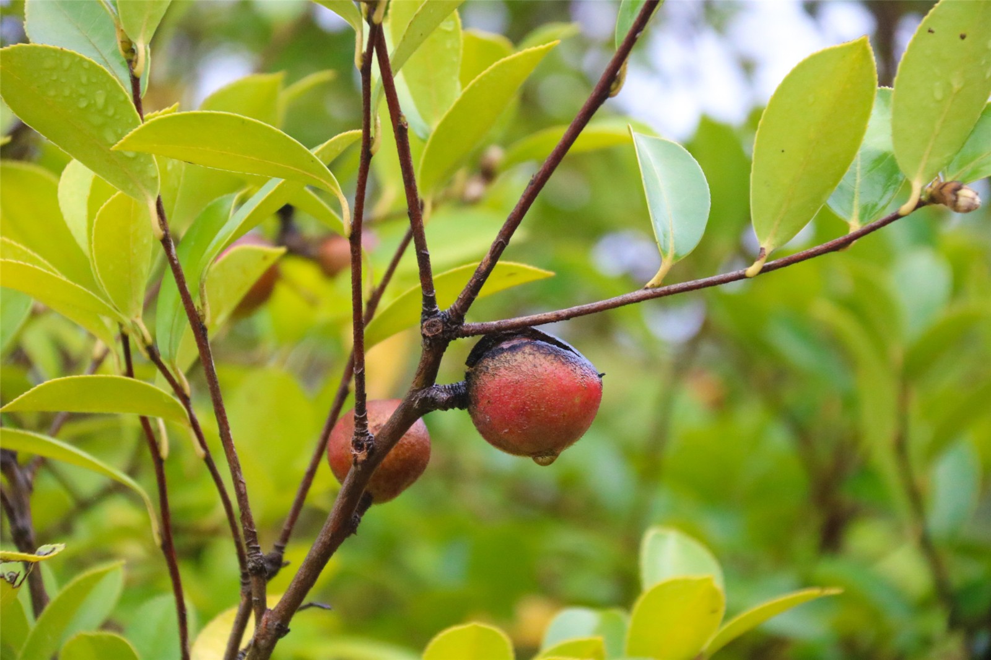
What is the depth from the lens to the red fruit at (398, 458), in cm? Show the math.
Edge pixels: (380, 399), (380, 503)
Real size across the line of sight ≈ 2.6 cm
Size in the image = 503 − 399 = 104 px
Focal length ≈ 2810 px
Depth = focal length × real size ÷ size in the image = 2810 × 2.6 ÷ 104 = 70.2 cm
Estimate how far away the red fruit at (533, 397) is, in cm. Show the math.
Edge pixels: (535, 328), (536, 463)
Real size across the line of sight ≈ 3.2 cm
Size in the image = √((536 − 535)² + (463 − 328)²) = 135 px
Depth = focal length × real size ÷ size in the image = 2810 × 3.2 ÷ 135 = 66.6 cm
